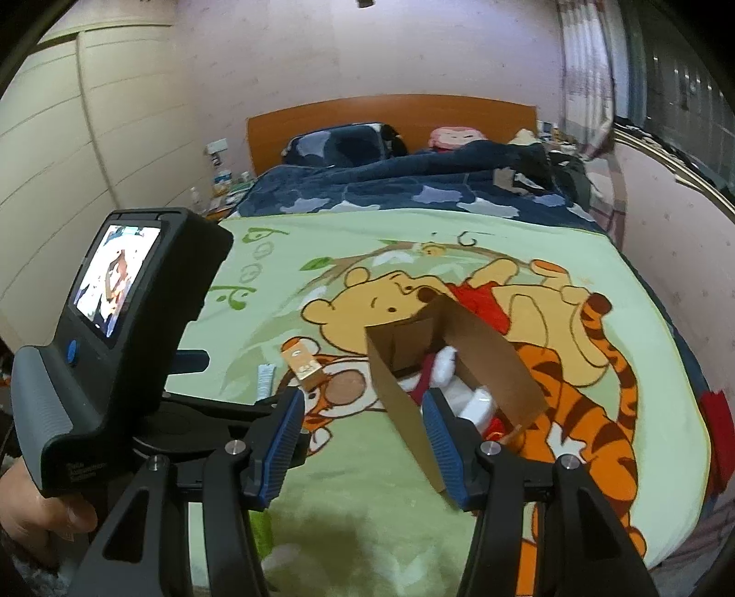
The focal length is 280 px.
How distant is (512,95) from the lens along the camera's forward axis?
1217mm

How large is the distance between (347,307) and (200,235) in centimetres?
56.9

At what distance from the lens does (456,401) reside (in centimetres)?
39.4

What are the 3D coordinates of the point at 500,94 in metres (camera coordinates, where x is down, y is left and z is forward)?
(-1.438, -0.897, 1.231)

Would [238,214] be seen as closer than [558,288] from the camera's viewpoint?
No

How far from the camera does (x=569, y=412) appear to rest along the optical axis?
0.40 m

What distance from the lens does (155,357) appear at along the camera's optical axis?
2.98 inches

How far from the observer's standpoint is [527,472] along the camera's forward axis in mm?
69

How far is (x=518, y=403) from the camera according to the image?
33.8cm

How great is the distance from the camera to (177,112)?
1.20 meters

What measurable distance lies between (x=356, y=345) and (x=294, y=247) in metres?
0.47

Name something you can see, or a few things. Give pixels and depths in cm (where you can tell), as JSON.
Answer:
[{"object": "wooden headboard", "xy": [390, 114], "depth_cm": 138.9}, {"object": "open cardboard box", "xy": [404, 408]}, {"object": "white tube", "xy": [264, 378], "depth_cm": 53.5}, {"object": "red cloth", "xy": [718, 413]}, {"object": "wardrobe", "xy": [55, 160]}, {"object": "dark blue duvet", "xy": [413, 183], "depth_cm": 116.6}]

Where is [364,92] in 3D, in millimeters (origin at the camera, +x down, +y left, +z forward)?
(-1396, -16, 1352)

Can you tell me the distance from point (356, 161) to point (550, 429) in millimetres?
1640

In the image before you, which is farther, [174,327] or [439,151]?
[439,151]

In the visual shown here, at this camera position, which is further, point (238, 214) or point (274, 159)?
point (274, 159)

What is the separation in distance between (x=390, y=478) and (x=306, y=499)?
0.448 feet

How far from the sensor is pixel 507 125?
1314 mm
